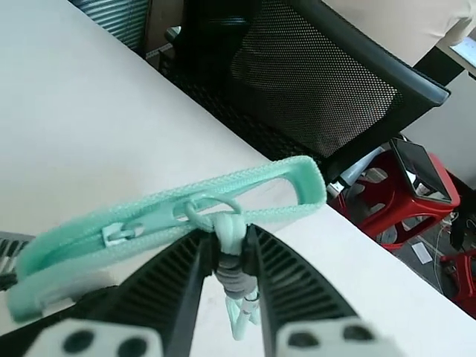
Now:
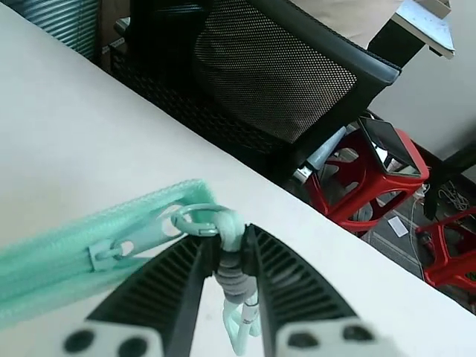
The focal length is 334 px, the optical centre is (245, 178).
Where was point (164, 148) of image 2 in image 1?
[209, 148]
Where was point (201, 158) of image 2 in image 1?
[242, 161]
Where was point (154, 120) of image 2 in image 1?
[200, 121]
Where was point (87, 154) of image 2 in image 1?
[139, 147]
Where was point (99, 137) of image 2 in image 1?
[150, 133]
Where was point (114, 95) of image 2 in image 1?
[166, 95]
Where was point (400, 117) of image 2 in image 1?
[431, 141]
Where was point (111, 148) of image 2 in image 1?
[160, 144]
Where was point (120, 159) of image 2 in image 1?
[168, 155]
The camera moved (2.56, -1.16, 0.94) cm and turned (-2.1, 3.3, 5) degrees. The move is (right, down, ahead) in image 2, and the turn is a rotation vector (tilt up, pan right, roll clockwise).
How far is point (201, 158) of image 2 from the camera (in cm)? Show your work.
Match in image 1: (242, 161)
Lens distortion: small
With the camera's turn undone = (242, 161) rotated by (2.1, -3.3, -5) degrees = (221, 150)
Disparity in x = 221 - 201 = 20 px
Pixels from centre = 221 - 245 = -24 px
Depth = (focal length * move right - pixels from centre * move ahead) / disparity = (334 * 2.56 - (-24) * 0.94) / 20 = (855.04 - (-22.56)) / 20 = 877.6 / 20 = 43.9 cm
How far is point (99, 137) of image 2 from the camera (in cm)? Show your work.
Match in image 1: (150, 133)
Lens distortion: small
With the camera's turn undone = (150, 133) rotated by (2.1, -3.3, -5) degrees = (124, 129)
Disparity in x = 124 - 99 = 25 px
Pixels from centre = 124 - 245 = -121 px
Depth = (focal length * move right - pixels from centre * move ahead) / disparity = (334 * 2.56 - (-121) * 0.94) / 25 = (855.04 - (-113.74)) / 25 = 968.78 / 25 = 38.8 cm
